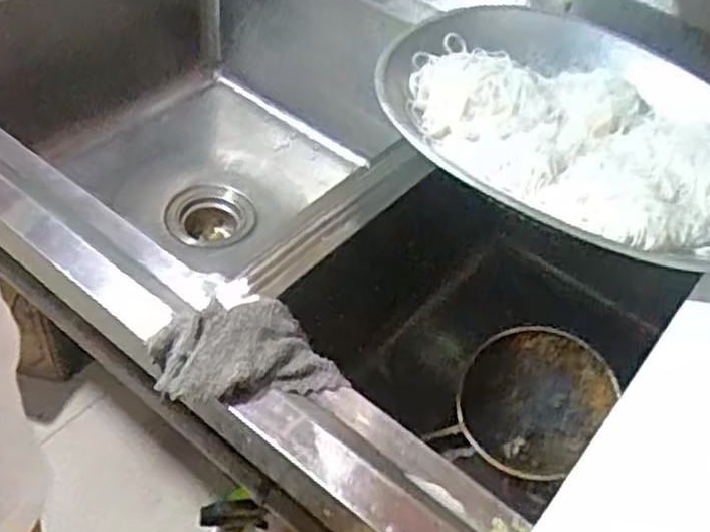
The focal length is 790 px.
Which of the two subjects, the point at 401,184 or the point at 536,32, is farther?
the point at 536,32

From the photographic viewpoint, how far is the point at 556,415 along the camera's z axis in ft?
2.620

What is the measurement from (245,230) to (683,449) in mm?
573

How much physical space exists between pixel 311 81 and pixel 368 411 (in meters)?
0.652

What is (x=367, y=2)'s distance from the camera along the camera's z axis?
36.97 inches

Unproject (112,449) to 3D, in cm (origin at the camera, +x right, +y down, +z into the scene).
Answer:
(-40.7, 30.6, 132.2)

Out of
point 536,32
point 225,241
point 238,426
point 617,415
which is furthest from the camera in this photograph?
point 225,241

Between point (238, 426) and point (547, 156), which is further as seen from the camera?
point (547, 156)

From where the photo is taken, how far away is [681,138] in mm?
714

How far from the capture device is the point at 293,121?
111.2 cm

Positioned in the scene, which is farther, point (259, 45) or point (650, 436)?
point (259, 45)

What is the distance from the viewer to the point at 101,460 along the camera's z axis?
1.314m

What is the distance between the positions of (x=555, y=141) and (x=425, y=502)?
36.1 cm

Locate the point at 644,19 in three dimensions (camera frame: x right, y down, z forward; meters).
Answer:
(0.310, -0.265, 0.849)

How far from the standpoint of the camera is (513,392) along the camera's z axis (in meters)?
0.815

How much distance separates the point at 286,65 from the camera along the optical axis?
43.29 inches

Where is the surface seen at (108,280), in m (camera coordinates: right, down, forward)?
(-0.185, 0.010, 0.586)

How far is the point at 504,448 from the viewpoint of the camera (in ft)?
2.676

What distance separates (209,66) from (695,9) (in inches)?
25.46

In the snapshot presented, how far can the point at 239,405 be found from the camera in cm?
52.8

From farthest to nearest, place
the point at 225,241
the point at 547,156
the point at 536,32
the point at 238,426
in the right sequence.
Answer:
the point at 225,241 → the point at 536,32 → the point at 547,156 → the point at 238,426

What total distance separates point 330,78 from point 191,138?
0.716 ft

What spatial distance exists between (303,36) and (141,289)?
1.874 ft
